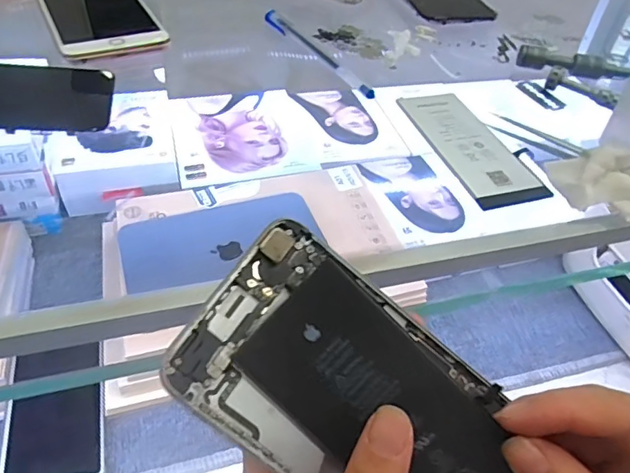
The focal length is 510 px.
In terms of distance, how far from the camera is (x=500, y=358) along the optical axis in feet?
1.764

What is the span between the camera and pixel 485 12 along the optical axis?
47.7cm

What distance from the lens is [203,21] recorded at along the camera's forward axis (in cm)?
80.7

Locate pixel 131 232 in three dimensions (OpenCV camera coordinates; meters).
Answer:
(-0.185, -0.005, 0.522)

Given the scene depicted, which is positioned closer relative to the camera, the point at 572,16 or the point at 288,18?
the point at 288,18

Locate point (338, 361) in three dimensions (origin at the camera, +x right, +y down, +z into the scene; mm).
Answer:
(8, 44, 179)

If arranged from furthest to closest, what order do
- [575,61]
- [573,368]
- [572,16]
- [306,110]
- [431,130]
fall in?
[572,16] → [306,110] → [573,368] → [575,61] → [431,130]

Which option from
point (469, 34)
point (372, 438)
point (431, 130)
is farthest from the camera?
point (469, 34)

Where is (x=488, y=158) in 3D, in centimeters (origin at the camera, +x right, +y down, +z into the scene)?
(10.8, -4.9, 31.2)

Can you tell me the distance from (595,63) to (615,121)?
0.096 metres

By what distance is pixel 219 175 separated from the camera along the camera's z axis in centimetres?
63.0

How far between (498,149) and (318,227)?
252 mm

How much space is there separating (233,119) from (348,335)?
588 millimetres

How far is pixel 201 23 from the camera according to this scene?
0.808 m

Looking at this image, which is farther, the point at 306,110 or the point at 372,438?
the point at 306,110

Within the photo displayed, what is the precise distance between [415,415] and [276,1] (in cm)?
73.2

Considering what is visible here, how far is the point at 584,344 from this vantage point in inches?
21.88

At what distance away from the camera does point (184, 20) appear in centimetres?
80.2

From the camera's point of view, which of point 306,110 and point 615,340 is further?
point 306,110

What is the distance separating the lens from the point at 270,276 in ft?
0.629

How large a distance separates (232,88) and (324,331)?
659 millimetres

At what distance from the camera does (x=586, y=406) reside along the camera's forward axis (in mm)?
171

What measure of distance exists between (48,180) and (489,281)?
1.665 ft
